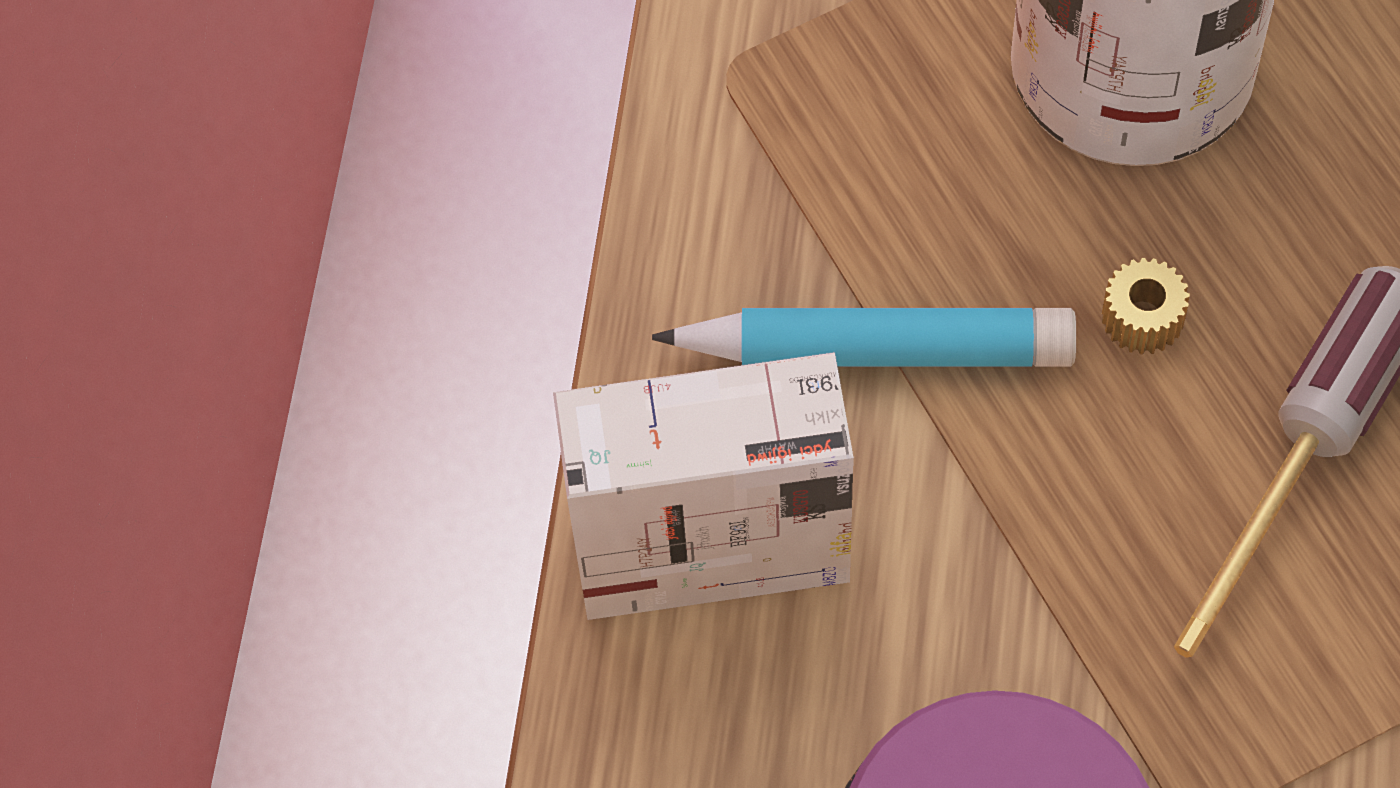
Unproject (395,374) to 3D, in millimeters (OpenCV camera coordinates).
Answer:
(-156, -10, 1640)

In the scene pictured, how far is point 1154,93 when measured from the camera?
0.921 metres

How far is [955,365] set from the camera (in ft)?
3.047

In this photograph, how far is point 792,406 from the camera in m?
0.839

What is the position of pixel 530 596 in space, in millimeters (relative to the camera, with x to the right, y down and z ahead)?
(-84, 100, 1585)

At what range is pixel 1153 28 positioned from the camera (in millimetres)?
890

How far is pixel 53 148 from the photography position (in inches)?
46.41

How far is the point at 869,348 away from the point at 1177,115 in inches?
4.46

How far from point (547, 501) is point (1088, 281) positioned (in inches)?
27.27

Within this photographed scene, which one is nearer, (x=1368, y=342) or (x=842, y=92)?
(x=1368, y=342)

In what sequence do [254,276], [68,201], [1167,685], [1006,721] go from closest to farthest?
[1006,721], [1167,685], [68,201], [254,276]

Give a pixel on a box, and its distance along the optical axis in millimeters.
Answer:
(708, 485), 835 millimeters

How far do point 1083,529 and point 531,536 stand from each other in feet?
2.342

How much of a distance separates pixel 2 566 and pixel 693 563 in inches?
15.16

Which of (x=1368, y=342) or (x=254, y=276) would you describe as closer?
(x=1368, y=342)

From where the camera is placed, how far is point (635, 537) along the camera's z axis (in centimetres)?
85.9

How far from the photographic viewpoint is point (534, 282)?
166.1cm

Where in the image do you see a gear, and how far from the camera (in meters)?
(1149, 290), 0.936 meters

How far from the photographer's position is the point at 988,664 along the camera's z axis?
89.8cm
